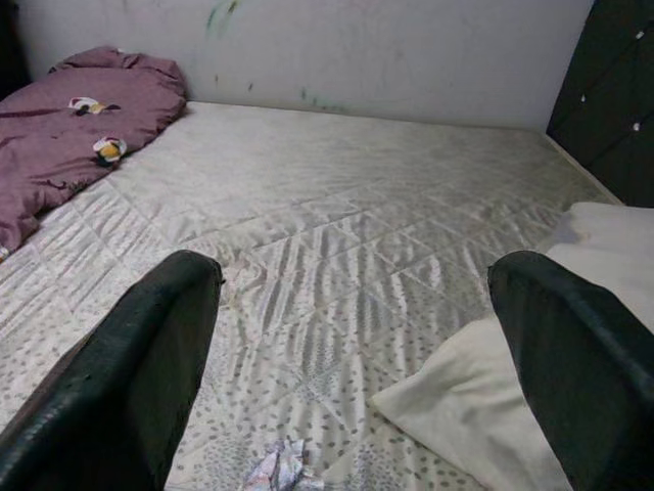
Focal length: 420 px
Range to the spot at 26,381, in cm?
50.6
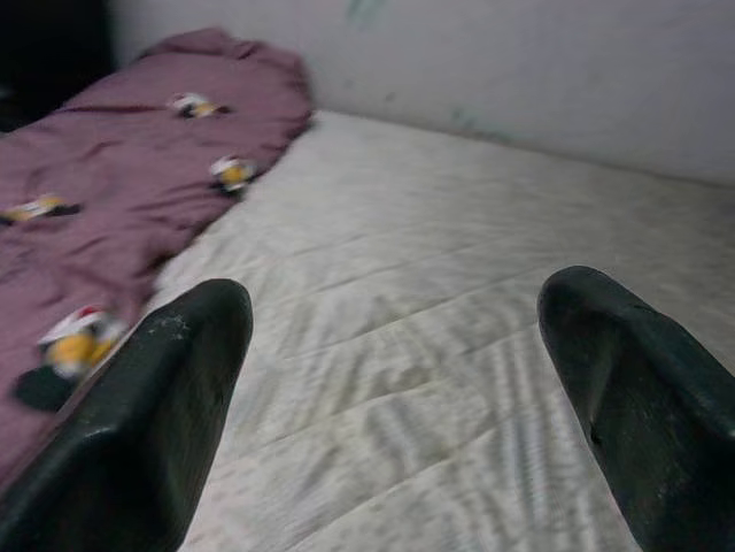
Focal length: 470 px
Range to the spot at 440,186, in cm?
95.6
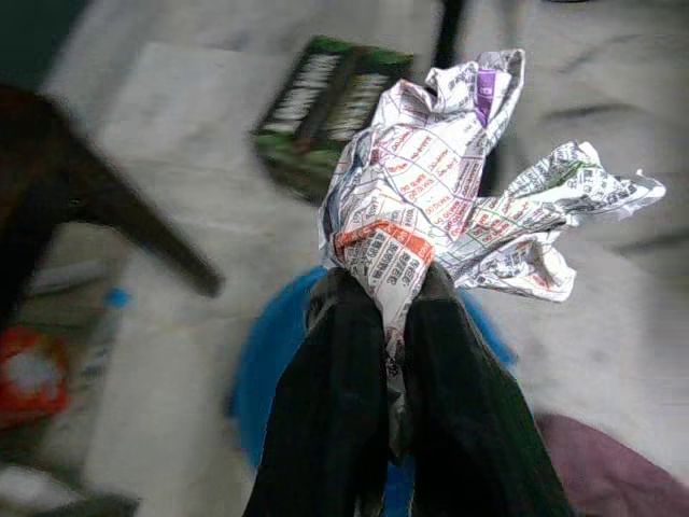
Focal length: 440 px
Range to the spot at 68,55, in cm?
89.1
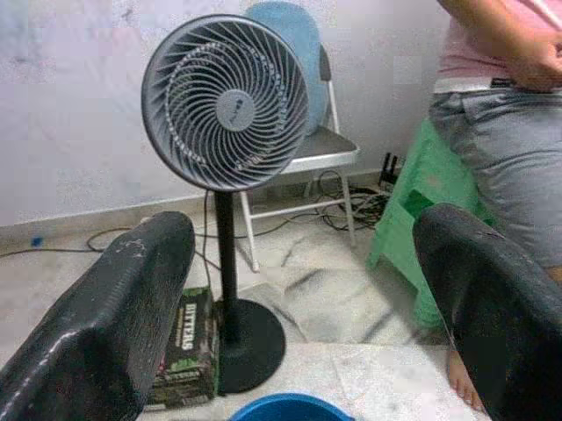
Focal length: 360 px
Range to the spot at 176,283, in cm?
8.7
